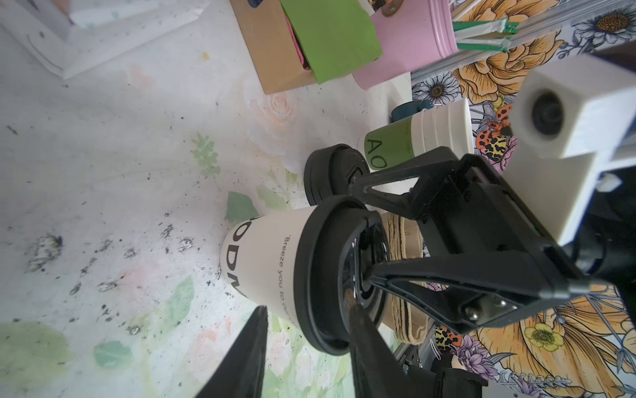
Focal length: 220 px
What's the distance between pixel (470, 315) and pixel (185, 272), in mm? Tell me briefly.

About 196 millimeters.

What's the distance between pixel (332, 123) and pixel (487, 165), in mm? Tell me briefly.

About 218 millimeters.

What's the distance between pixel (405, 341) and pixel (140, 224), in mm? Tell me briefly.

About 394 millimeters.

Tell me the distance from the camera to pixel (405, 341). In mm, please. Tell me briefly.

Somewhere near 357 millimeters.

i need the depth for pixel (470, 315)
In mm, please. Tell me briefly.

Depth: 135 millimeters.

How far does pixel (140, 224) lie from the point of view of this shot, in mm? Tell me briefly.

Close to 152 millimeters.

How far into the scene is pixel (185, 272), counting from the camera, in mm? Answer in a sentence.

I'd say 171 millimeters.

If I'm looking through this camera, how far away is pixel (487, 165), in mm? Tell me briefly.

166 millimeters, roughly.

